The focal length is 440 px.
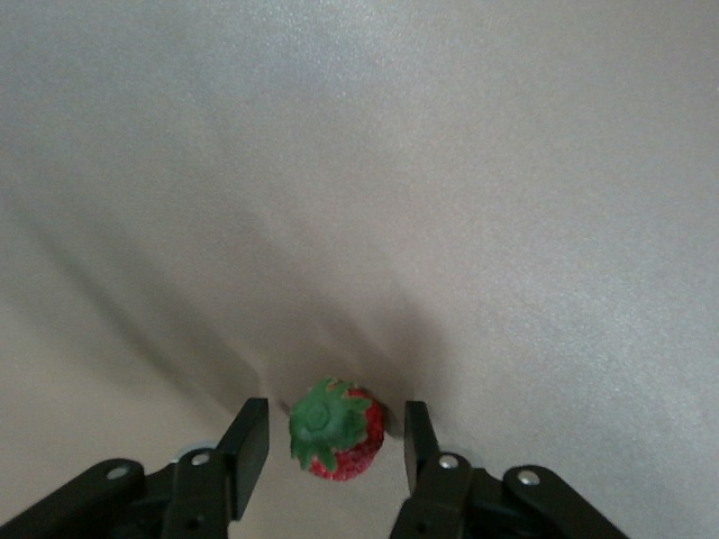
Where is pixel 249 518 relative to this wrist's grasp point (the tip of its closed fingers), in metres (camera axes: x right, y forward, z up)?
(-0.034, 0.005, -0.033)

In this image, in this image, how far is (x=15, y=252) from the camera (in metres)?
0.16

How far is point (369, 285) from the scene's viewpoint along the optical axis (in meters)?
0.15

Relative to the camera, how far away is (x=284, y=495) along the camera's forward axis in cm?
16.6

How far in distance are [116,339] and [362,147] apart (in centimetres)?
11.5

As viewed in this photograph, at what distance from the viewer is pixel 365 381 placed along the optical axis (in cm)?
15.5

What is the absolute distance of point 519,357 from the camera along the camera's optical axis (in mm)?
149

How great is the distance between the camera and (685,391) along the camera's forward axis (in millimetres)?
145

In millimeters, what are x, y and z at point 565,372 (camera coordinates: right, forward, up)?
(69, 148, -33)

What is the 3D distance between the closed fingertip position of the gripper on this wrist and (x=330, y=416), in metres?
0.03

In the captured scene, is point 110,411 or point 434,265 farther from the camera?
point 110,411

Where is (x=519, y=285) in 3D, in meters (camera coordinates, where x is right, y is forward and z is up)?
(0.052, 0.145, -0.004)

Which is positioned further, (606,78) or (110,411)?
(110,411)

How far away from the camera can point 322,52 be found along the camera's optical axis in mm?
138

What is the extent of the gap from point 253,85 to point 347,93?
0.03 meters

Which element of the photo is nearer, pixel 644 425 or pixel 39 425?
pixel 644 425

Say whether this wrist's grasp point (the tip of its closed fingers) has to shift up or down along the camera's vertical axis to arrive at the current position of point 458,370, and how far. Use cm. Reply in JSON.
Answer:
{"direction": "up", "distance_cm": 2.9}

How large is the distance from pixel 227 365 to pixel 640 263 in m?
0.15

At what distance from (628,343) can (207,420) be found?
152mm

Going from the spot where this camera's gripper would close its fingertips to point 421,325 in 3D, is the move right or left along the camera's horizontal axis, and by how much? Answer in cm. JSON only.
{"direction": "right", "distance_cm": 3.1}

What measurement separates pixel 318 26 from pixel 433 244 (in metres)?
0.08

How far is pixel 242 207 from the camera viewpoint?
5.86 inches

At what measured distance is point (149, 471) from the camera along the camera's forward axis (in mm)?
170

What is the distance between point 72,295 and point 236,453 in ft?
0.30

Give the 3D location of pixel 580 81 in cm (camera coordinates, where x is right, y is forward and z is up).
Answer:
(6.7, 13.2, 5.9)
